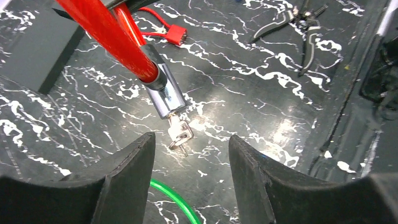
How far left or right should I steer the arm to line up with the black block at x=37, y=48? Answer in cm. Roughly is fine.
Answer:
Left: 31 cm
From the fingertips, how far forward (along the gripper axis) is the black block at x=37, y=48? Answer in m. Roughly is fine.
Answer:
Roughly 0.29 m
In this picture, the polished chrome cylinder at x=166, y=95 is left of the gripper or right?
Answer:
Left
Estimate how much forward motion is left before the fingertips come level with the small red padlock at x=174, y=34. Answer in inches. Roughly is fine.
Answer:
Roughly 12 in
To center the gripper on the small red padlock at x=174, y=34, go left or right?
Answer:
Left
